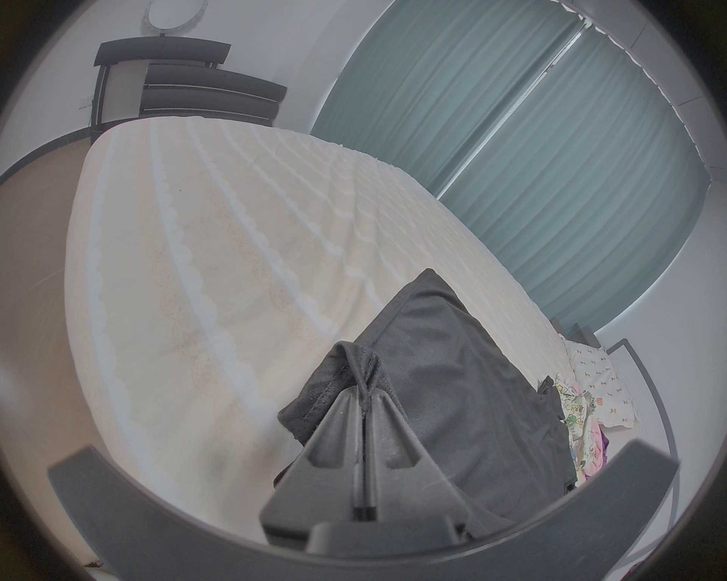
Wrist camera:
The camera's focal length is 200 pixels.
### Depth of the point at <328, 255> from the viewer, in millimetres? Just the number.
222

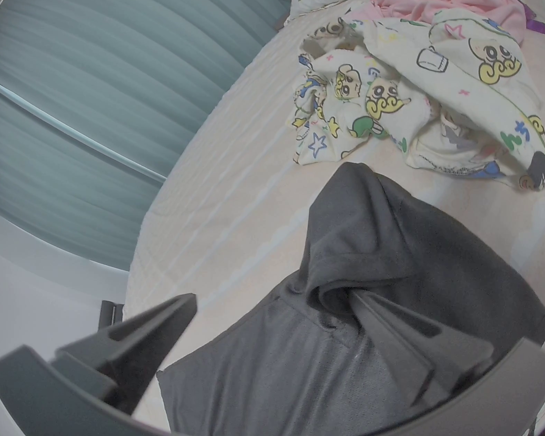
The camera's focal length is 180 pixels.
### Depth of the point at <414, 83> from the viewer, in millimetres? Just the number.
83

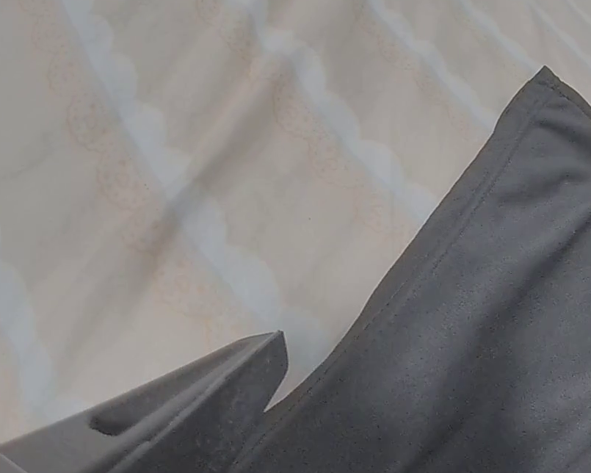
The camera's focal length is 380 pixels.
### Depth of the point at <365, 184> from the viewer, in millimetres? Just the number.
166

